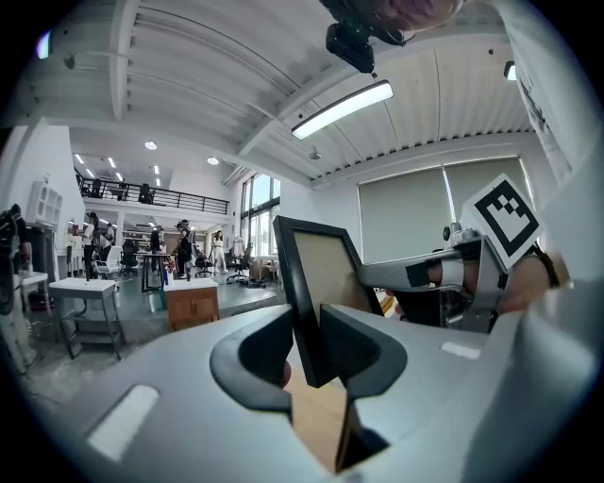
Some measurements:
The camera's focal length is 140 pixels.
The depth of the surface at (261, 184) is 5.48 m.
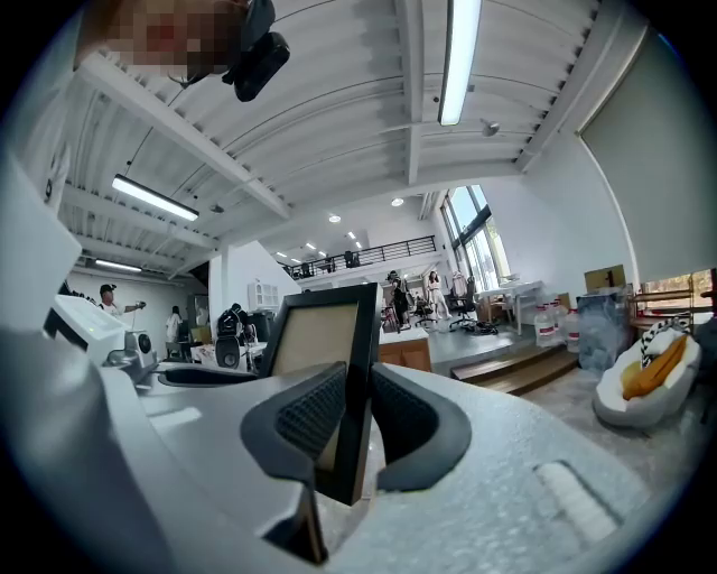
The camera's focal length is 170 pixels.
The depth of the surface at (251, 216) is 2.43 m.
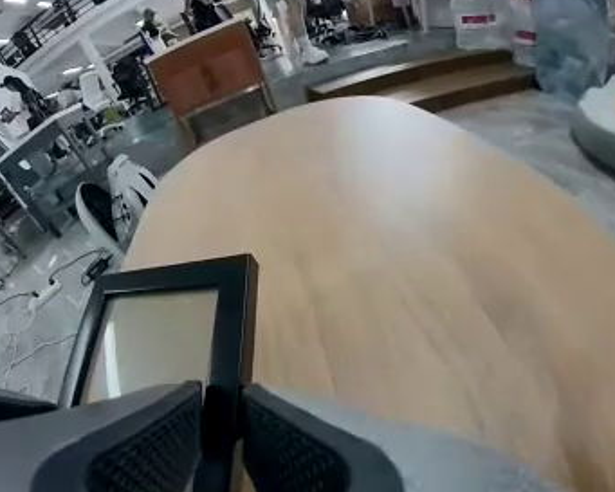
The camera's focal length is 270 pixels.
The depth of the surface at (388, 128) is 0.41 m.
